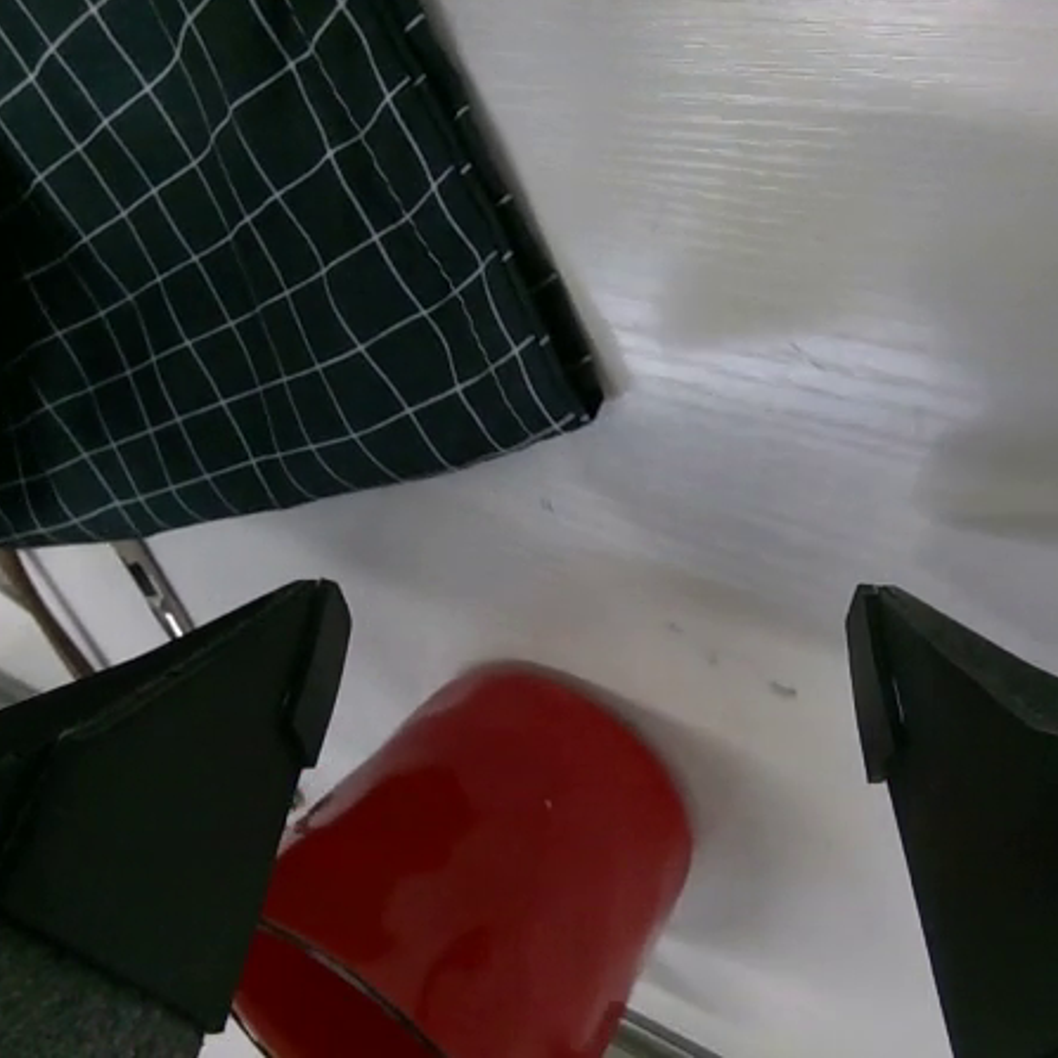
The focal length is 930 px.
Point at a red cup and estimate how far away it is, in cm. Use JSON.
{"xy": [469, 905], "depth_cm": 17.7}
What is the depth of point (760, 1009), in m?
0.264
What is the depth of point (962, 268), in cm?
13.5
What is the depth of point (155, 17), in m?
0.177
